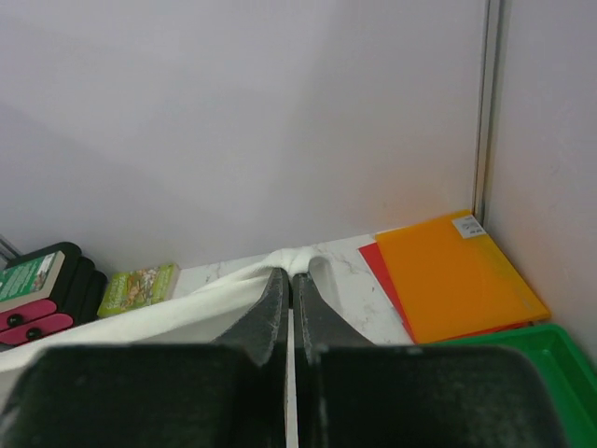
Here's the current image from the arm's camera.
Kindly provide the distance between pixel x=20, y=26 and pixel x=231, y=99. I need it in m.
roughly 0.371 metres

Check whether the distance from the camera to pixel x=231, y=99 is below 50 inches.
yes

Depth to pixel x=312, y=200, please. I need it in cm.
Somewhere near 86.5 centimetres.

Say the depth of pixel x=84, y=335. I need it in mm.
222 millimetres or so.

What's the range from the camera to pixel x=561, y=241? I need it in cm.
Its depth is about 56.7 centimetres.

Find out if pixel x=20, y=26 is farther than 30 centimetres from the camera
yes

